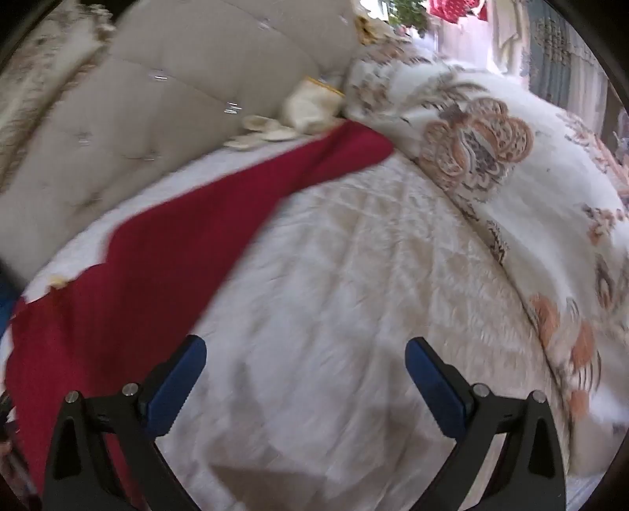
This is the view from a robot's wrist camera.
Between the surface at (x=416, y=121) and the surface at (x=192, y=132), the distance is 326 millimetres.
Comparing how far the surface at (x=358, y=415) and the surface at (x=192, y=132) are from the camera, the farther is the surface at (x=192, y=132).
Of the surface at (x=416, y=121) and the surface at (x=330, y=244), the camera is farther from the surface at (x=416, y=121).
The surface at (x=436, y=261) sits 175 millimetres from the camera.
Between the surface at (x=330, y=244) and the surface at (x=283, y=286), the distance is 50 millimetres.
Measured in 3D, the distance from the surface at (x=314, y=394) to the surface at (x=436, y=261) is 138 millimetres.
